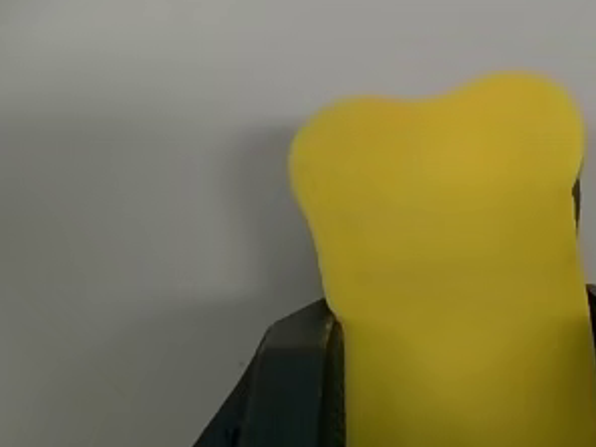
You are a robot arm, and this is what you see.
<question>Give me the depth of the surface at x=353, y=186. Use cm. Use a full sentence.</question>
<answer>The distance from the camera to the surface at x=353, y=186 is 9.3 centimetres.</answer>
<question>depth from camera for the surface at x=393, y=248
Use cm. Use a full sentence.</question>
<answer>The estimated depth of the surface at x=393, y=248 from the camera is 8.9 centimetres.</answer>
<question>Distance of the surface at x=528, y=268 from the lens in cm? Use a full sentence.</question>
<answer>The distance between the lens and the surface at x=528, y=268 is 8.6 centimetres.</answer>
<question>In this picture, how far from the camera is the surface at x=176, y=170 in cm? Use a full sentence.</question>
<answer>Along the camera's viewing axis, the surface at x=176, y=170 is 11.3 centimetres out.</answer>
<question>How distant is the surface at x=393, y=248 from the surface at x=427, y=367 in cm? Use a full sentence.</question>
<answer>The Euclidean distance from the surface at x=427, y=367 to the surface at x=393, y=248 measures 1.4 centimetres.</answer>
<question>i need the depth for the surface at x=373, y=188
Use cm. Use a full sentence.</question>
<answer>The z-distance from the camera to the surface at x=373, y=188 is 9.3 centimetres.</answer>
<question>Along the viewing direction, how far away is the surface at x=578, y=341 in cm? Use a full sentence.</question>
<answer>The camera is separated from the surface at x=578, y=341 by 8.2 centimetres.</answer>
